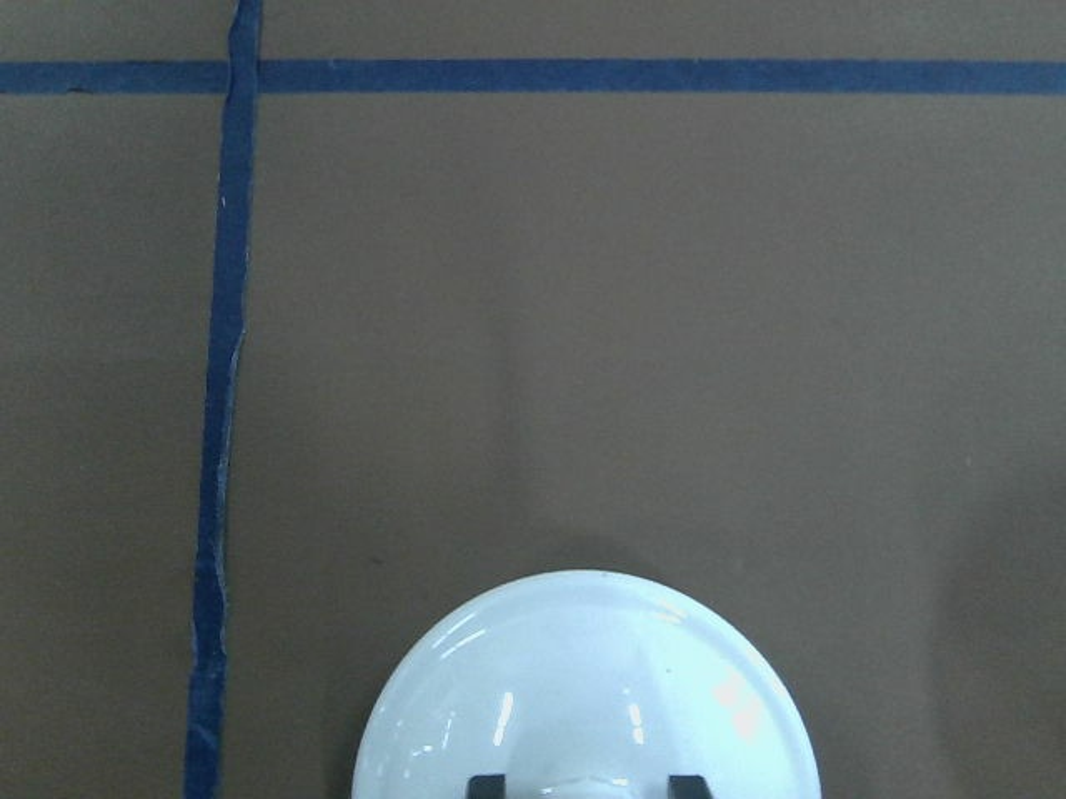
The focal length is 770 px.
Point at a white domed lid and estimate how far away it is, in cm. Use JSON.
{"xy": [575, 683], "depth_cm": 18.6}
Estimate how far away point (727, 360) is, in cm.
20.8
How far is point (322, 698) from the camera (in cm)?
20.1
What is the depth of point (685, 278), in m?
0.211
